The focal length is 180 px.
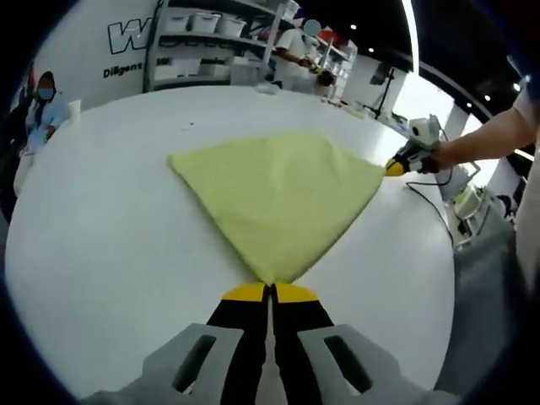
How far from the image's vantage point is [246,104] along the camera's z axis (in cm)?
54.1

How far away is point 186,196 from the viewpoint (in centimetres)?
18.0

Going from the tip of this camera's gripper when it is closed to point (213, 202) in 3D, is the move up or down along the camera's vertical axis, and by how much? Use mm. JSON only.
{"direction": "up", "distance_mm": 51}

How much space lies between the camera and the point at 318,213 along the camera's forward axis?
20.0 centimetres

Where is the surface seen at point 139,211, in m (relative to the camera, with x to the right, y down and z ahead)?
(-0.139, 0.009, 0.148)

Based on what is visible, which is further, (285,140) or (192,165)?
(285,140)

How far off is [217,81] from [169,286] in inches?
93.69

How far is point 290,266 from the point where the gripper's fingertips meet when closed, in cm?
2.8

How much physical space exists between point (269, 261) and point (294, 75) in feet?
5.430

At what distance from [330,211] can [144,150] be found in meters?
0.292

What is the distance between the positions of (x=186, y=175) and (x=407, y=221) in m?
0.355

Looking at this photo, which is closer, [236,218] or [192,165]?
[236,218]

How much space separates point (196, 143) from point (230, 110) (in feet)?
0.815

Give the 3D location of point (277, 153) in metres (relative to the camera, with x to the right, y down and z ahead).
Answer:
(0.006, -0.078, 0.283)

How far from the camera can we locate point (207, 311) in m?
0.105

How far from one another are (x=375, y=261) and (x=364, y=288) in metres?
0.042

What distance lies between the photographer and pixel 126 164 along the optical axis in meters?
0.192

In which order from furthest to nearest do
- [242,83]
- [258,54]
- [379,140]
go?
[258,54] → [242,83] → [379,140]

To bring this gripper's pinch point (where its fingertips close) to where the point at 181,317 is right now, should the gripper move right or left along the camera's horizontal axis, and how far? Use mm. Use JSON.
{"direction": "left", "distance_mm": 62}

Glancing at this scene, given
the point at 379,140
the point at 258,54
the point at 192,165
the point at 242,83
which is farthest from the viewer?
the point at 258,54

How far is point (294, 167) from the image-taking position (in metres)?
0.267

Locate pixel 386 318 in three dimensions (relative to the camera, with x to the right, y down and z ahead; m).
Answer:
(0.110, 0.113, 0.121)

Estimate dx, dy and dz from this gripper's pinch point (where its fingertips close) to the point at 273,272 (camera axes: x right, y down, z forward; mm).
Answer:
(3, 7, 13)

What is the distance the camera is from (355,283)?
5.84 inches

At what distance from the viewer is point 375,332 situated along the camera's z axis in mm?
110

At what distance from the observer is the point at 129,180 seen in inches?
6.79

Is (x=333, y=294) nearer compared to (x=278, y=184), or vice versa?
(x=333, y=294)
